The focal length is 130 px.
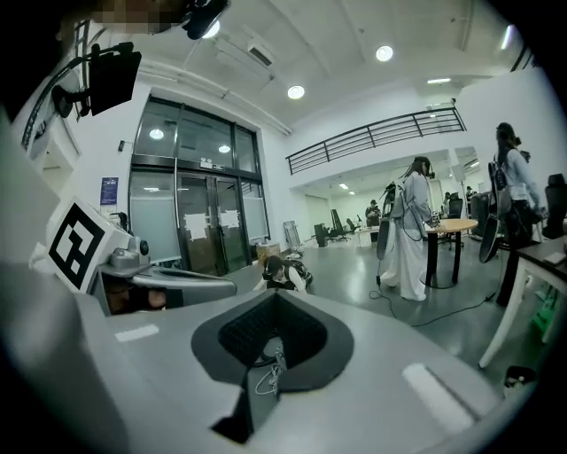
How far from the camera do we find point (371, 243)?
4.069 meters

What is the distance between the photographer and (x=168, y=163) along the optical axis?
2156mm

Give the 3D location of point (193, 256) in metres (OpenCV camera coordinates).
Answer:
(-1.852, 0.727, 2.508)

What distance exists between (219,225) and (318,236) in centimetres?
411.3

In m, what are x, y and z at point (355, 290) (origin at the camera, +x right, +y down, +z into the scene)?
(1.039, 0.938, 1.589)

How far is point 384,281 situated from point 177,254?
3.538 m

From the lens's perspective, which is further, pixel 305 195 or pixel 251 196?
pixel 305 195

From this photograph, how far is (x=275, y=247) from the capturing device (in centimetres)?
379.6

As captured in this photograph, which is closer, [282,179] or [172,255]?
[172,255]

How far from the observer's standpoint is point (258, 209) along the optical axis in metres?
4.131

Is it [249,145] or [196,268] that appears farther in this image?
[249,145]

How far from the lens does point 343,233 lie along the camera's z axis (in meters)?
6.411

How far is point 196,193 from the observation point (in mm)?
2667

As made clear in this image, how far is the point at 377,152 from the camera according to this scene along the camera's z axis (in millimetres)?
3065

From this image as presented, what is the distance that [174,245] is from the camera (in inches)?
88.18

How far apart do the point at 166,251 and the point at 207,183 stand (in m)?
1.740

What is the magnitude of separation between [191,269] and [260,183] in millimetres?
3144
